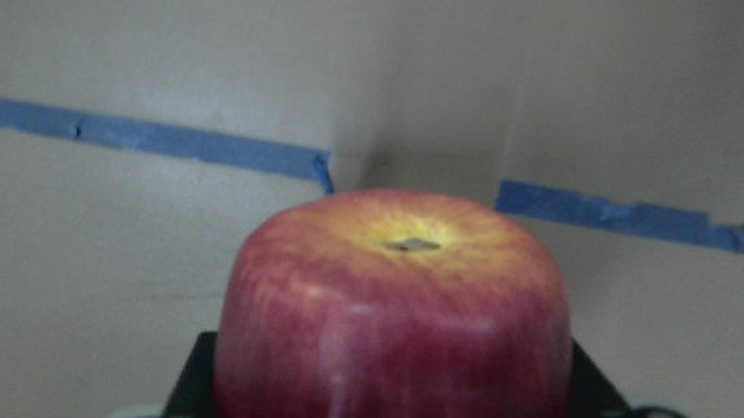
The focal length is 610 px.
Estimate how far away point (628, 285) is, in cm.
17.8
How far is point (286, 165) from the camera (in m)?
0.185
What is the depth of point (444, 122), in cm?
17.5
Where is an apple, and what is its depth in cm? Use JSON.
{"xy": [393, 318], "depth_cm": 13.3}
